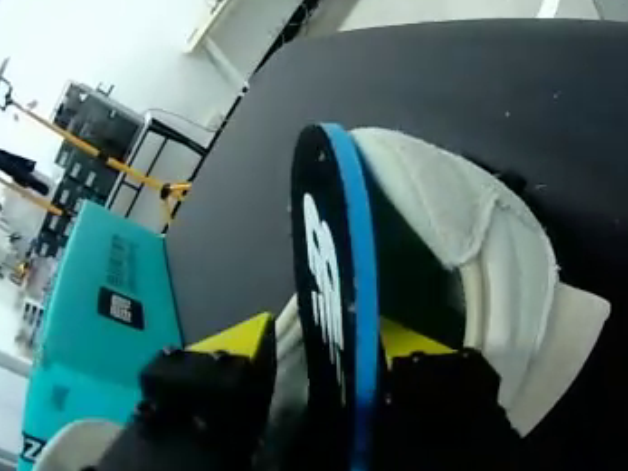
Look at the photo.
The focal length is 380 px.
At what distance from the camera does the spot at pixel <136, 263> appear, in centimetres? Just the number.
50.3
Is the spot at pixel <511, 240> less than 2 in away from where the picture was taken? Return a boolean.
False
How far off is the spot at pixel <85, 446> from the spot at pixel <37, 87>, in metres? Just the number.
3.192
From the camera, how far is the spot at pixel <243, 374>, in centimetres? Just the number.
8.6
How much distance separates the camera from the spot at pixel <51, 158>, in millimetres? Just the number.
2501
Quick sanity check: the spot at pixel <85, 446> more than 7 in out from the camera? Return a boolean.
False
